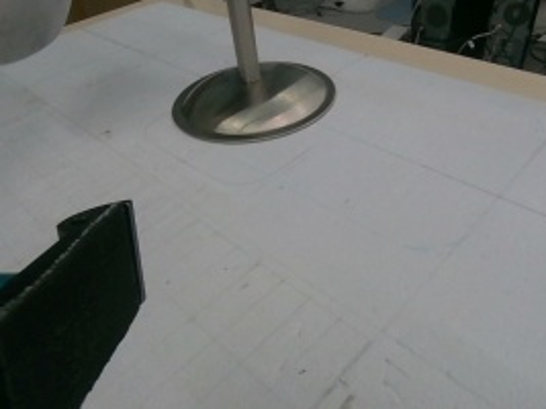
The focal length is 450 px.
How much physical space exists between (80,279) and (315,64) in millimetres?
410

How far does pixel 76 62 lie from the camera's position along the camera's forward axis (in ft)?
1.751

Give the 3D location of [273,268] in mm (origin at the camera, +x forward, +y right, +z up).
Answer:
(250, 1, -36)

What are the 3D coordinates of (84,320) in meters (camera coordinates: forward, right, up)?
(0.075, -0.031, -0.019)

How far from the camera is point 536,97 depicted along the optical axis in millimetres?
362

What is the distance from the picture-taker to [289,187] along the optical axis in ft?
0.995

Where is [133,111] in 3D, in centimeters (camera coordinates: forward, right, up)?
(42.0, -12.8, 8.6)

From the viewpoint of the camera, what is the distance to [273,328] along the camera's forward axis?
22.1cm

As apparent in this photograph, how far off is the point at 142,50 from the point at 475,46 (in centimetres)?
141.5

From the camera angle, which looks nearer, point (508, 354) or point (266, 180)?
point (508, 354)

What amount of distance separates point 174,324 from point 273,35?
0.396 metres

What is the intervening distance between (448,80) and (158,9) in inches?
18.03

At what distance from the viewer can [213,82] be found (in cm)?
42.7

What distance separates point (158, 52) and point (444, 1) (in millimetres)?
1234

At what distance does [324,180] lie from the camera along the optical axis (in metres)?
0.303

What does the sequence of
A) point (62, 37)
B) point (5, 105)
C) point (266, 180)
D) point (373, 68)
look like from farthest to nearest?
1. point (62, 37)
2. point (5, 105)
3. point (373, 68)
4. point (266, 180)

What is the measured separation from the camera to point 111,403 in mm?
204

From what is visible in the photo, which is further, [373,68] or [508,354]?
[373,68]

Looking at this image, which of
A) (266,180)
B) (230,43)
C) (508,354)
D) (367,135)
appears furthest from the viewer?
(230,43)

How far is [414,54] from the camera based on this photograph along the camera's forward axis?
45.7 cm

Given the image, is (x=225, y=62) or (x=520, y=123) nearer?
(x=520, y=123)

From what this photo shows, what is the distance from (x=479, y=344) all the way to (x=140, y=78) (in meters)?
0.412

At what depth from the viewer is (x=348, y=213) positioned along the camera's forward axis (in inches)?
10.84
